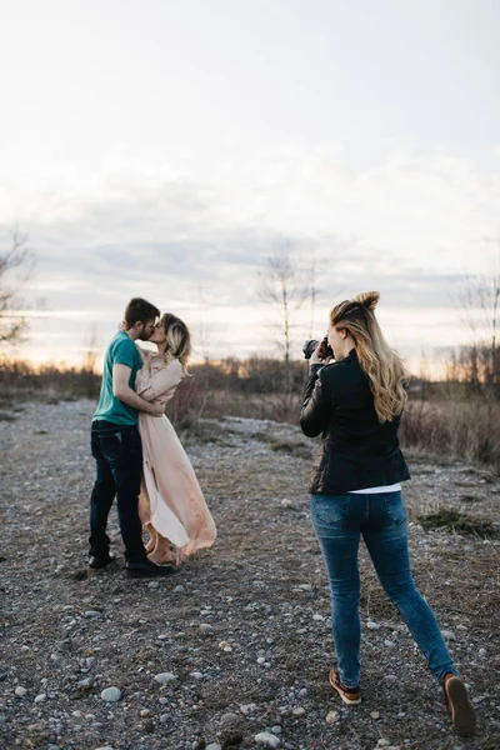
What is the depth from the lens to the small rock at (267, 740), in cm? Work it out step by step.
Edges: (255, 735), (280, 745)
True span across the line of sight ~ 13.8 cm
Span in the image = sqrt((280 - 255)**2 + (745 - 735)**2) = 27 px
Focal length ~ 690 px
Depth = focal length * true span / span in the image = 690 * 13.8 / 27 = 352.7 cm
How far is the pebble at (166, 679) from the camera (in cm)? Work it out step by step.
Edges: (155, 682), (176, 675)
True span across the line of sight ~ 12.7 cm
Span in the image = sqrt((176 - 155)**2 + (682 - 675)**2) = 22 px
Depth = focal length * true span / span in the image = 690 * 12.7 / 22 = 398.3 cm
